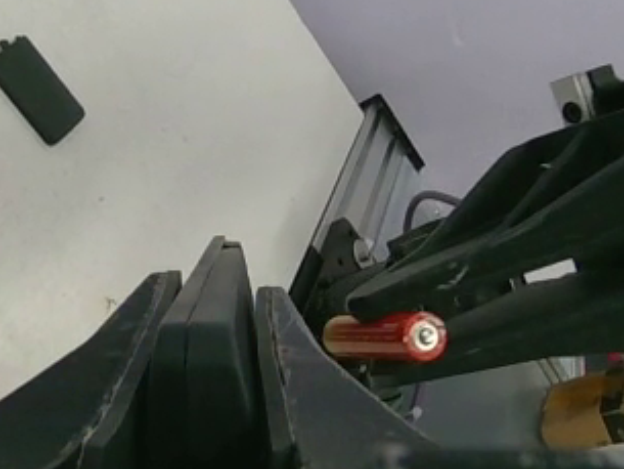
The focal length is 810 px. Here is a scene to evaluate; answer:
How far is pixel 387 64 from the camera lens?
79.0cm

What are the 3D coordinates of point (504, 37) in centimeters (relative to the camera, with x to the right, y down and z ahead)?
(17.6, -18.1, 75.1)

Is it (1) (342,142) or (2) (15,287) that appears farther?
(1) (342,142)

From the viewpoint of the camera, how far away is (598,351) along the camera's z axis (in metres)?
0.179

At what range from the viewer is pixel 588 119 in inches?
8.84

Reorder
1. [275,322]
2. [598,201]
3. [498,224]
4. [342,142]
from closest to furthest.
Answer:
[275,322] → [598,201] → [498,224] → [342,142]

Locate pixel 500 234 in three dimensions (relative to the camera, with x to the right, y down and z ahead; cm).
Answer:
(4.1, 0.0, 18.2)

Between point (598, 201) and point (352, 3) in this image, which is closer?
point (598, 201)

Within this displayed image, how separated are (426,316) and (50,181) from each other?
0.294 metres

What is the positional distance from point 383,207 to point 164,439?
660 mm

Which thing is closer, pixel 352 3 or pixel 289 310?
pixel 289 310

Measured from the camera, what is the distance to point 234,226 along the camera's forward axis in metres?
0.544

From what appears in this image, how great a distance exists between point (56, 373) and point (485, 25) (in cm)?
70.9

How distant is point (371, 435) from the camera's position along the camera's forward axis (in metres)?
0.081

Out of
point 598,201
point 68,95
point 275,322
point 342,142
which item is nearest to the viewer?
point 275,322

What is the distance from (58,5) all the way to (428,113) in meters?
0.435

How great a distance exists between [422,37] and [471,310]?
615 mm

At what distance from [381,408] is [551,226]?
99 millimetres

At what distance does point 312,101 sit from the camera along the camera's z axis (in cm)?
70.8

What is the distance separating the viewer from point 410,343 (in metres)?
0.171

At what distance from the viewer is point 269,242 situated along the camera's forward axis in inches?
22.51

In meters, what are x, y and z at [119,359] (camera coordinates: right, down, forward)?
(-0.025, 0.016, 0.102)

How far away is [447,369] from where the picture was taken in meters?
0.183
